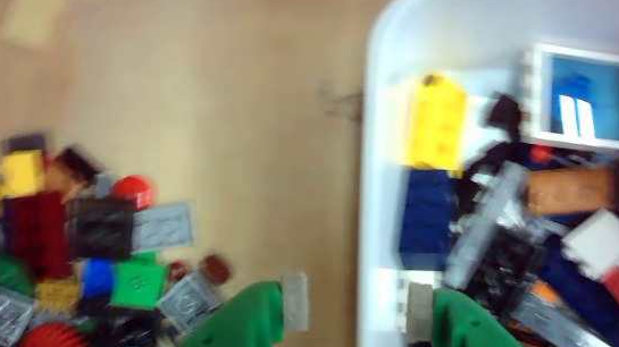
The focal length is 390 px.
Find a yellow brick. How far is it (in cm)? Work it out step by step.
Position in the image: (22, 167)
Edges: (19, 152), (24, 196)
Apparent span = sqrt((24 - 19)^2 + (196 - 152)^2) = 44 px
True span: about 2.6 cm
Depth = focal length * true span / apparent span = 390 * 2.6 / 44 = 23.0 cm
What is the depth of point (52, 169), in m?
0.23
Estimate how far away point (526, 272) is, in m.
0.20
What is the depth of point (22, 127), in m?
0.24
